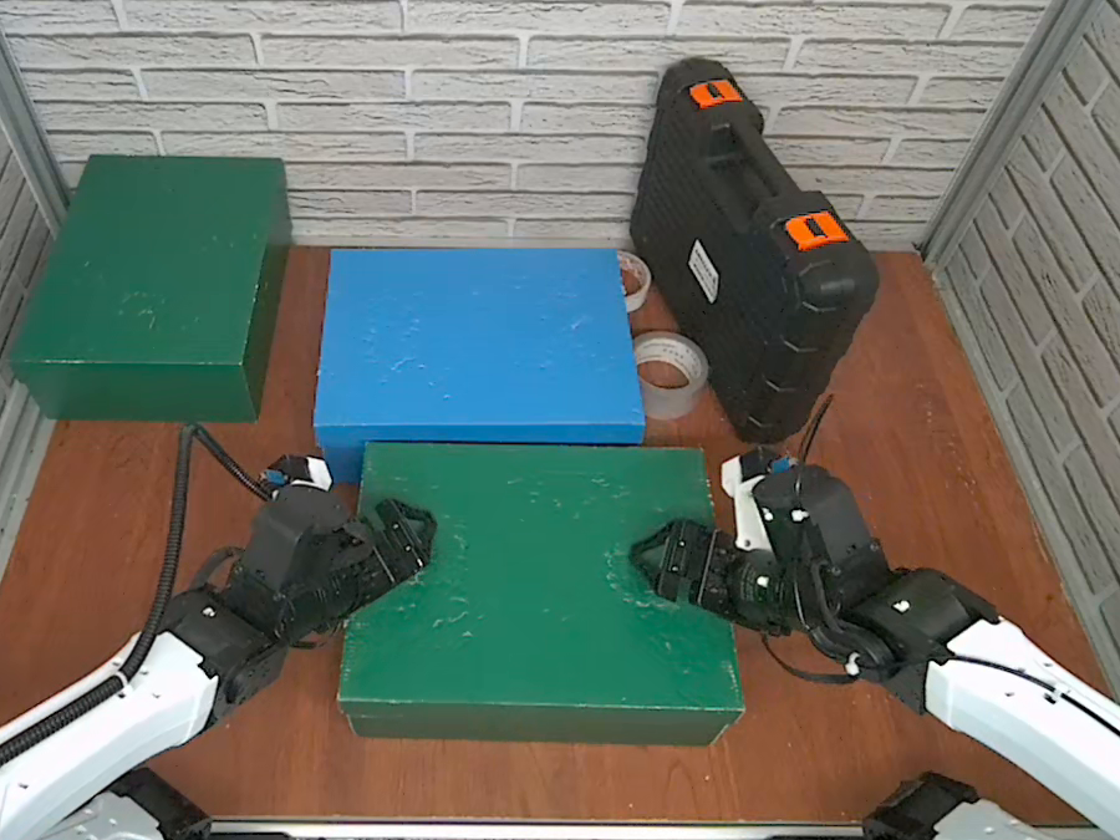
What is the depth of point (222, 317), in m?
1.00
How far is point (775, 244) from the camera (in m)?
0.86
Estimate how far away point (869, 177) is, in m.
1.20
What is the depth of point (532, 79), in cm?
108.5
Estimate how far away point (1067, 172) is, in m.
1.01
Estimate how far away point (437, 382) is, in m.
0.94
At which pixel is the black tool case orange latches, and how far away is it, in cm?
(708, 184), 98.4 cm
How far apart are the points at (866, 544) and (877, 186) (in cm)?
71.8
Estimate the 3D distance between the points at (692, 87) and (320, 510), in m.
0.64
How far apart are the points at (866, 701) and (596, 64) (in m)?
0.74
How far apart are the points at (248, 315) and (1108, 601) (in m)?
0.96
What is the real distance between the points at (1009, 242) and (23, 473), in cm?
121.3
